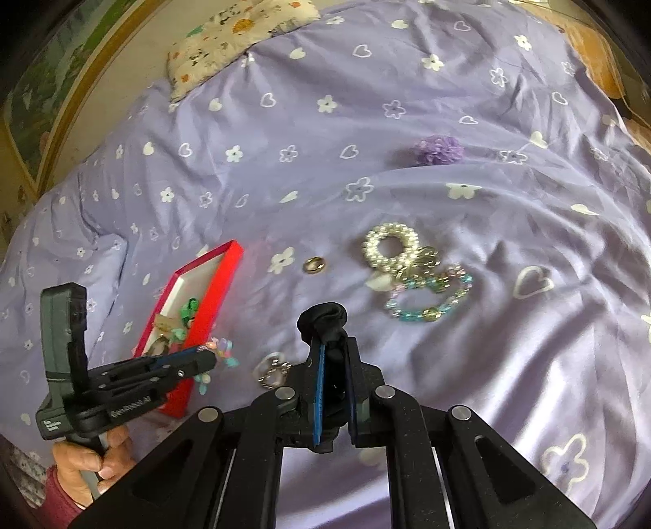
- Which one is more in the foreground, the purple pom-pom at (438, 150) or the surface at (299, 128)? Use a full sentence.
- Between the surface at (299, 128) and the purple pom-pom at (438, 150), the nearer to the camera turns out to be the purple pom-pom at (438, 150).
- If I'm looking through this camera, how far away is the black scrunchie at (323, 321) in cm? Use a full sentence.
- The range from the camera to the black scrunchie at (323, 321) is 12.1 centimetres.
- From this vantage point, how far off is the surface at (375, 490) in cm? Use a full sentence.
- From the lens, the surface at (375, 490) is about 10.1 centimetres away.
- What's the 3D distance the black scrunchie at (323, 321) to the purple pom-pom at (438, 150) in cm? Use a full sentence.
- The distance separating the black scrunchie at (323, 321) and the purple pom-pom at (438, 150) is roughly 29.9 centimetres.
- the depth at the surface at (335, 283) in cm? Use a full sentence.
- The surface at (335, 283) appears at a camera distance of 25.7 centimetres.
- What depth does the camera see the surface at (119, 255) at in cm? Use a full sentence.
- In this image, the depth of the surface at (119, 255) is roughly 65.3 centimetres.
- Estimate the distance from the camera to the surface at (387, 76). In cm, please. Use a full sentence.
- The camera sees the surface at (387, 76) at a depth of 36.0 centimetres.
